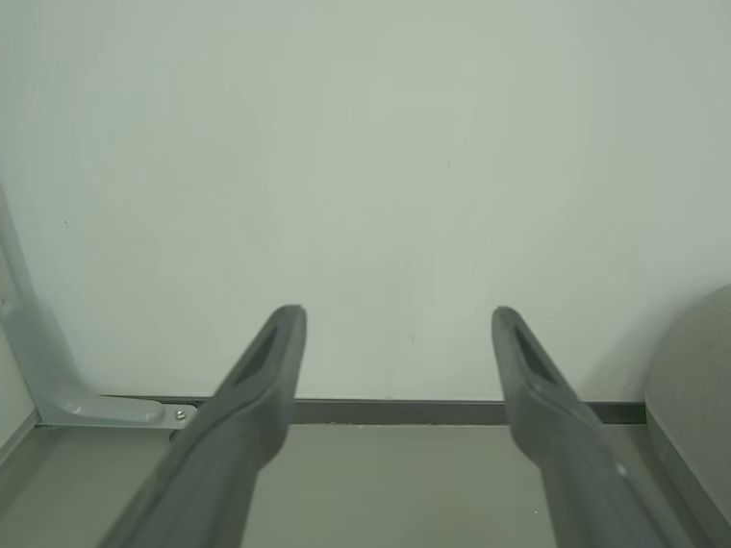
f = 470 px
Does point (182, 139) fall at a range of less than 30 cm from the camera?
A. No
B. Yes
A. No
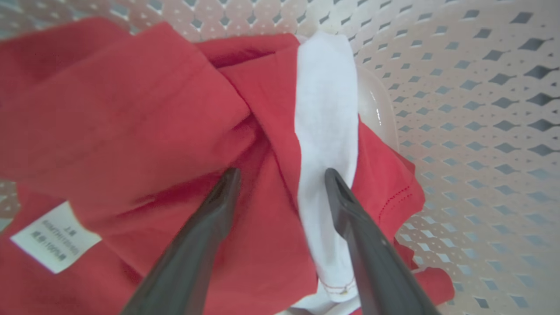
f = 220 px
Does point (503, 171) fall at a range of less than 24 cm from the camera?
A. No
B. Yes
B. Yes
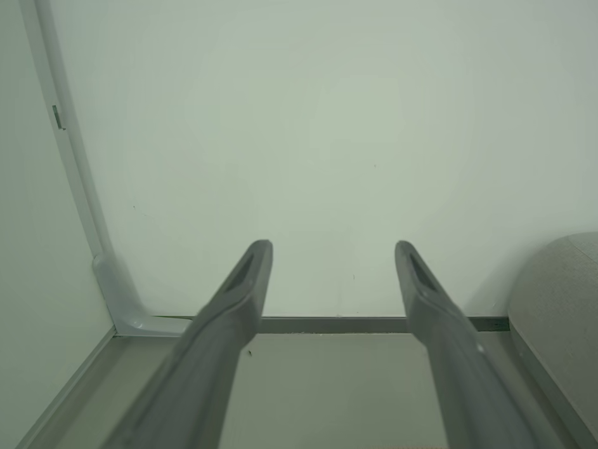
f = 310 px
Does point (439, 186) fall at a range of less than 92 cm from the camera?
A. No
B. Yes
B. Yes
